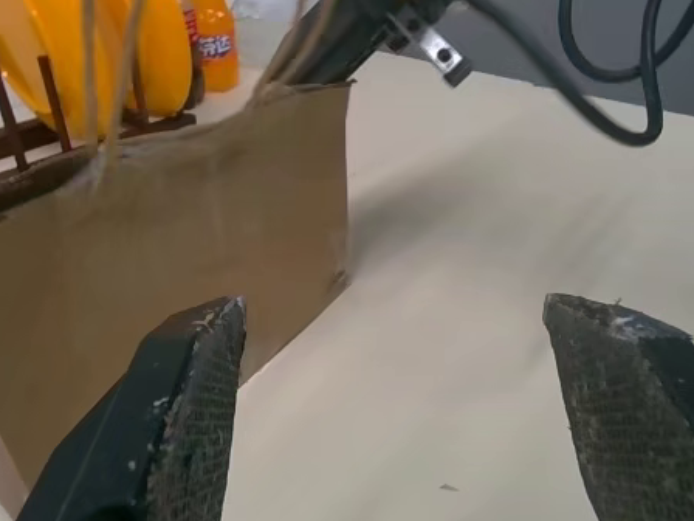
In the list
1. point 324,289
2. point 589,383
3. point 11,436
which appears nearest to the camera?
point 589,383

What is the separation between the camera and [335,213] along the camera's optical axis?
318 mm

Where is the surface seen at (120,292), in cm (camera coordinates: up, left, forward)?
(-1.1, 7.9, 21.3)

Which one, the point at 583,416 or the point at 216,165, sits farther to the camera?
the point at 216,165

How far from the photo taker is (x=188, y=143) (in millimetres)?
226

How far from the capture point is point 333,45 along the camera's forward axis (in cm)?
28.9

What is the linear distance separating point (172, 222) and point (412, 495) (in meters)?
0.138

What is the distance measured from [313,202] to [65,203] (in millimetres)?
132

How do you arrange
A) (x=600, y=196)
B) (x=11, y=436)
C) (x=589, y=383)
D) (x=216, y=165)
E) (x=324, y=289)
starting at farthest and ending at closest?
1. (x=600, y=196)
2. (x=324, y=289)
3. (x=216, y=165)
4. (x=11, y=436)
5. (x=589, y=383)

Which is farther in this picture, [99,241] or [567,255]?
[567,255]

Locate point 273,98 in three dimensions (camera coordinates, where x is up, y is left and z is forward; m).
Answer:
(0.068, 0.031, 0.256)

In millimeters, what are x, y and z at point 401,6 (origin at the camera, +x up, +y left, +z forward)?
(111, -24, 268)

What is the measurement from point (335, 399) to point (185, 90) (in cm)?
35.1

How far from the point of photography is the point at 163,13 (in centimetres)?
48.2

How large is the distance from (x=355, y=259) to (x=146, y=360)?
313mm

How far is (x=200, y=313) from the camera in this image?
0.296 ft

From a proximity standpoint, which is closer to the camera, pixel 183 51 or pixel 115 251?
pixel 115 251

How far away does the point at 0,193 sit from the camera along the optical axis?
17.0 cm

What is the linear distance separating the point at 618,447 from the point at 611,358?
1.1 centimetres

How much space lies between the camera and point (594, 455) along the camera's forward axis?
0.087 metres

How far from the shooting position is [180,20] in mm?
489

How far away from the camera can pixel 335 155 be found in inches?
11.84
